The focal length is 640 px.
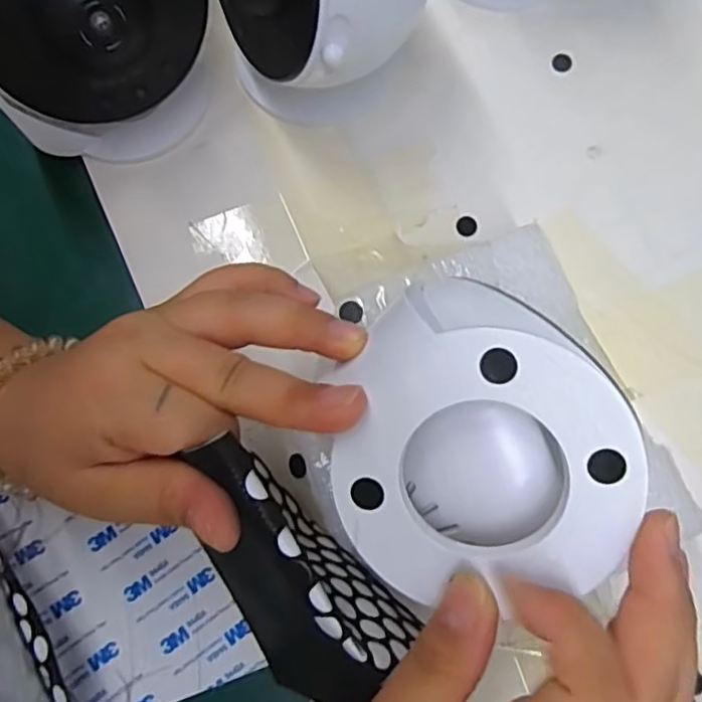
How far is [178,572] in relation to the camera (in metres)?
0.29

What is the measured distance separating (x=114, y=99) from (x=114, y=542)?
20.0cm

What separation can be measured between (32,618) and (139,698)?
60 mm

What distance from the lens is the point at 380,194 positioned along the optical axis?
1.074 feet

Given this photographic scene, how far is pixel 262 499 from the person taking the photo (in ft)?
0.60

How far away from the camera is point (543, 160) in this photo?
12.94 inches

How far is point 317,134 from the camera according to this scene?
336 mm

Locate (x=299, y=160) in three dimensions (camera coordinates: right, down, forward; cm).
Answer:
(-2.7, -10.1, 33.7)

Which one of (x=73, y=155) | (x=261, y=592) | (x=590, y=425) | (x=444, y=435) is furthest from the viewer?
(x=73, y=155)

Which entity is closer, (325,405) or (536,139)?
(325,405)

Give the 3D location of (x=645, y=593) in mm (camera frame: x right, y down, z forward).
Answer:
(77, 63, 166)

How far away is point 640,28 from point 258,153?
0.22 m

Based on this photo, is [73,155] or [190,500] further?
[73,155]

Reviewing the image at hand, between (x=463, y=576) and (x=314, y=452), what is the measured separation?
3.78 inches

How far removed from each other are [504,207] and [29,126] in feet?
0.76

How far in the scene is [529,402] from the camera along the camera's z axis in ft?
0.57

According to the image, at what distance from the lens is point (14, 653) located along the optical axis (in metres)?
0.24

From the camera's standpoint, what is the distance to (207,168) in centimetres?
33.6

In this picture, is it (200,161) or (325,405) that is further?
(200,161)

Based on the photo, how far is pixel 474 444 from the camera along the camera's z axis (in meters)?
0.20

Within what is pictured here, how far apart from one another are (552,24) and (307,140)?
0.488 feet

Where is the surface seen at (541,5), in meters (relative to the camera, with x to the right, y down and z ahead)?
(0.104, -0.189, 0.349)

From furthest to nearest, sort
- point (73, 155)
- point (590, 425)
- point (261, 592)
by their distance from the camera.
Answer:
point (73, 155)
point (261, 592)
point (590, 425)
